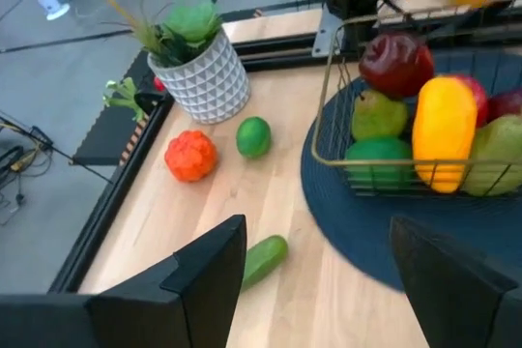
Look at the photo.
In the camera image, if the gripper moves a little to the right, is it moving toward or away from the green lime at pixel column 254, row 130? away from
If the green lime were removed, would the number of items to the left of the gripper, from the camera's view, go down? yes
